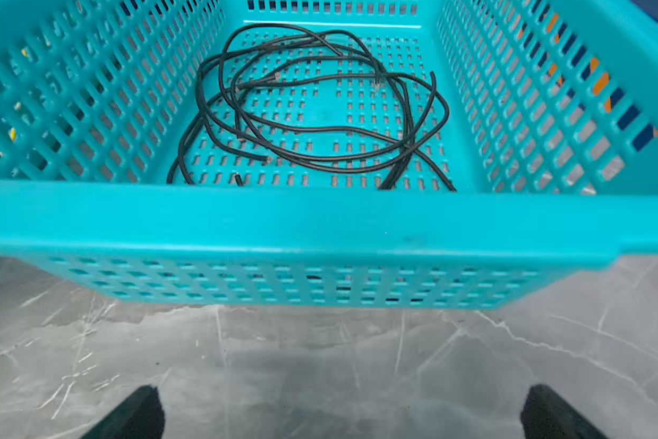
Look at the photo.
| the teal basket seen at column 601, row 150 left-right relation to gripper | Right |
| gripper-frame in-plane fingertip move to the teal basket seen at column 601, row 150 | 10.2 cm right and 4.0 cm up |
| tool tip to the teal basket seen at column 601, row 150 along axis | 7.8 cm |
